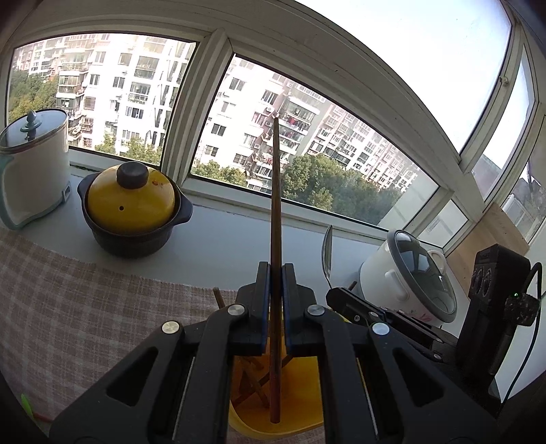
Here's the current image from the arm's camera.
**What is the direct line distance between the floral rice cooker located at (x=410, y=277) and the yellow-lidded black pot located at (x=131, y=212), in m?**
0.452 m.

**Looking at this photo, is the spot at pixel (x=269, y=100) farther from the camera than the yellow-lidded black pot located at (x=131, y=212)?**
Yes.

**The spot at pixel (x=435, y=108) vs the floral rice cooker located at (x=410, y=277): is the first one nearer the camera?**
No.

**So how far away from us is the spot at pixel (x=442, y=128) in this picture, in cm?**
47.1 cm.

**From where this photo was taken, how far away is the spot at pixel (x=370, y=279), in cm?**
39.7 cm.

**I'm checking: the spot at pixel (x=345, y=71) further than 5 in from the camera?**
Yes.

